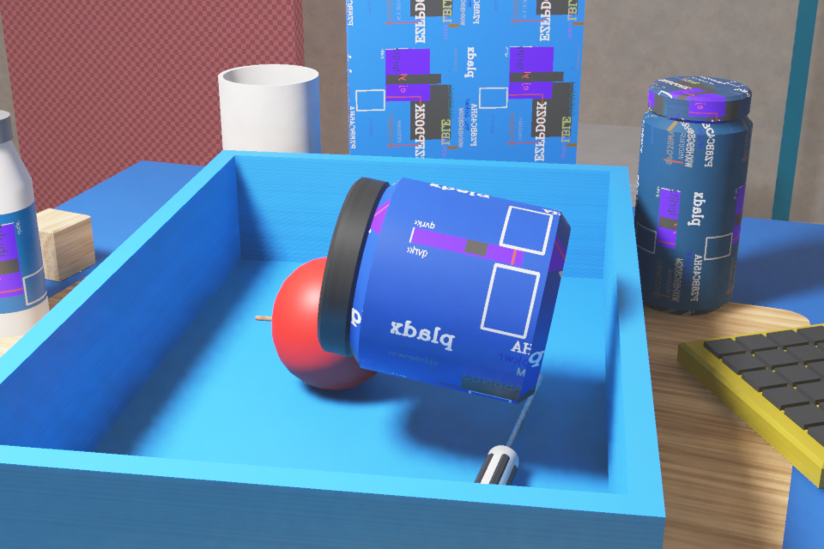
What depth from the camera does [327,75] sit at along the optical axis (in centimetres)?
363.3

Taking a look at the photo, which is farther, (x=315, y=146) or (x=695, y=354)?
(x=315, y=146)

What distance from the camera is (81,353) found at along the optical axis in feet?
1.671

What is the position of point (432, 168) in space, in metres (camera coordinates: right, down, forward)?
(0.013, -0.067, 0.709)

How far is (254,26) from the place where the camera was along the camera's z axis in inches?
99.15

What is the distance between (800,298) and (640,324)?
25.7cm

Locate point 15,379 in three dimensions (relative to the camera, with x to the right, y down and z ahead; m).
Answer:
(-0.158, 0.042, 0.448)

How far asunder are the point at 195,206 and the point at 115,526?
0.296m

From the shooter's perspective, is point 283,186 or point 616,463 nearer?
point 616,463

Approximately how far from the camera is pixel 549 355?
61.9 cm

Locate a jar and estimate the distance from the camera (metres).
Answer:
[691,192], 0.640 metres

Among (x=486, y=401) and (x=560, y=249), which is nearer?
(x=560, y=249)

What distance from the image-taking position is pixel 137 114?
269.0 centimetres

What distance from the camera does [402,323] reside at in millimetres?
468

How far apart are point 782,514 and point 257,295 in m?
0.343

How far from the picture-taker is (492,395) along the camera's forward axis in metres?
0.489

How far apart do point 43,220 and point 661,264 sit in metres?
0.391

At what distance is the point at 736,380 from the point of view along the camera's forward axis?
56.9 cm
